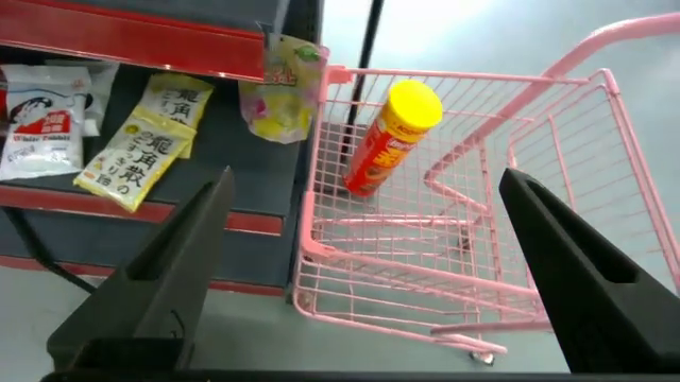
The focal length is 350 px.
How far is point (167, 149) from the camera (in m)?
0.65
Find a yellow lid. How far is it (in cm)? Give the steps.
Pixel: (414, 101)
Endpoints: (400, 82), (432, 127)
Size in the image = √((432 − 400)² + (127 − 82)²) = 55 px
Real size ≈ 6.8 cm
Distance = focal length × real size / size in the image = 350 × 6.8 / 55 = 43.3 cm
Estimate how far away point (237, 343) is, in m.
1.02
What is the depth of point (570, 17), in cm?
201.6
